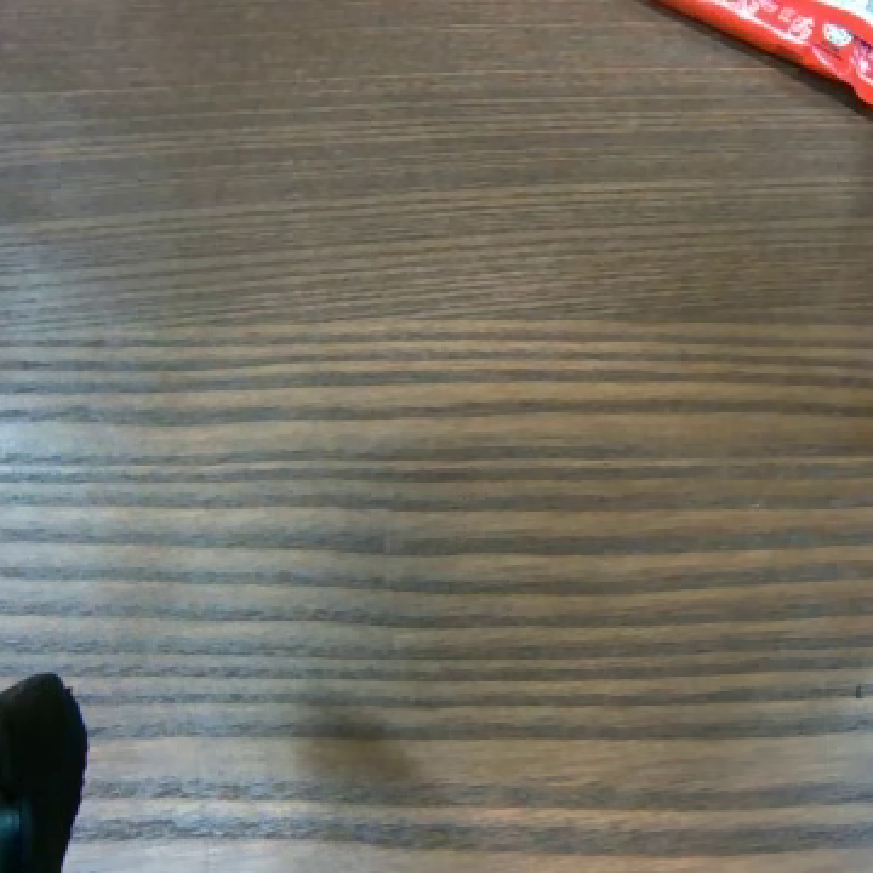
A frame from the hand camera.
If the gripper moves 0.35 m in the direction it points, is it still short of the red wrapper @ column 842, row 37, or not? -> Nope.
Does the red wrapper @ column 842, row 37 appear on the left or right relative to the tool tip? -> Right.
